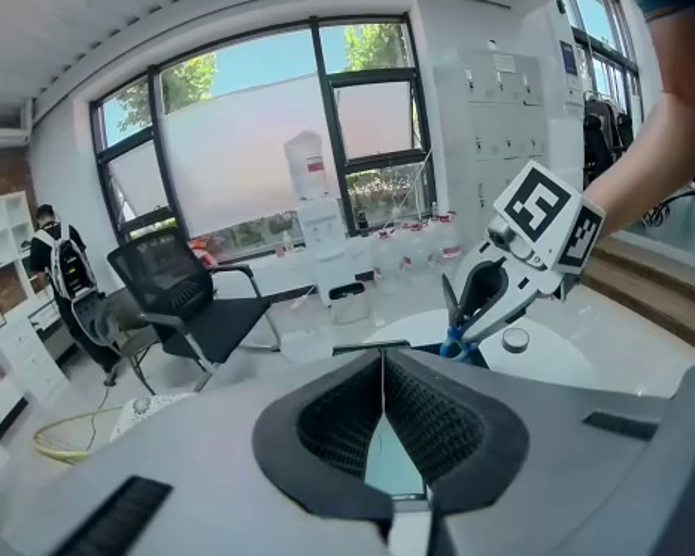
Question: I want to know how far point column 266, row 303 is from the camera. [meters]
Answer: Somewhere near 1.404 meters.

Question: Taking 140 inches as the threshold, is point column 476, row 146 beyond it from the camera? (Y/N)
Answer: N.

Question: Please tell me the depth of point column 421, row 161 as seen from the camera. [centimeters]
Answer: It's 217.8 centimeters away.

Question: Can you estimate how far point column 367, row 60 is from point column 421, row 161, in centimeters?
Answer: Somewhere around 127.0 centimeters.

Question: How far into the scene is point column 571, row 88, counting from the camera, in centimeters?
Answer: About 149.5 centimeters from the camera.

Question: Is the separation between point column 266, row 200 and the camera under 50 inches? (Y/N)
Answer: N.

